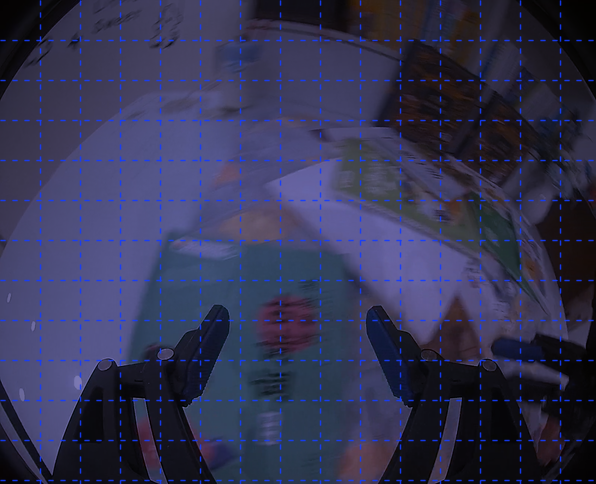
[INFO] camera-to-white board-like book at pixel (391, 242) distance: 22.0 cm
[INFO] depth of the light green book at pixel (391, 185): 26.4 cm
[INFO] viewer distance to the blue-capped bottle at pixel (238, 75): 30.3 cm
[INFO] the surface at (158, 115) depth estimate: 34.2 cm
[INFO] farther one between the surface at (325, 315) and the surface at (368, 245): The surface at (368, 245)
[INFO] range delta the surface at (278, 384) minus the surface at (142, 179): -9.9 cm
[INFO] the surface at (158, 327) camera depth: 14.1 cm
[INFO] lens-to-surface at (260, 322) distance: 16.0 cm
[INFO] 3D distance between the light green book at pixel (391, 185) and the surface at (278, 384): 25.2 cm
